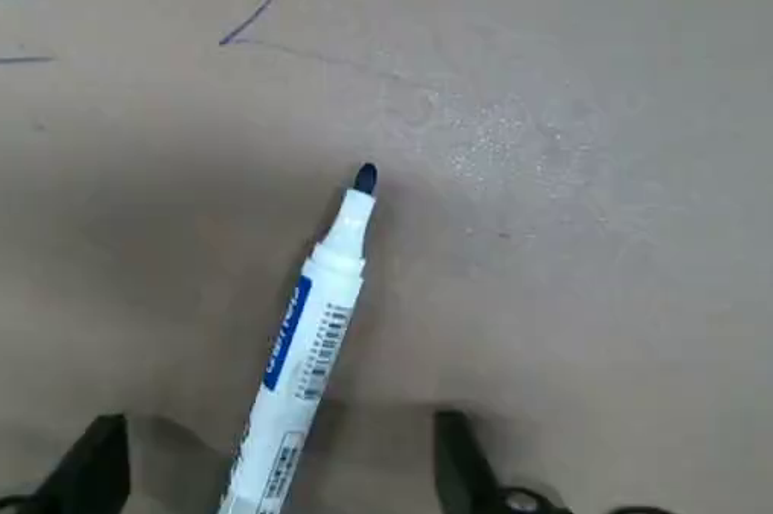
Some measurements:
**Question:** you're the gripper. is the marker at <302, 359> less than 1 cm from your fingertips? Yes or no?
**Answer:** no

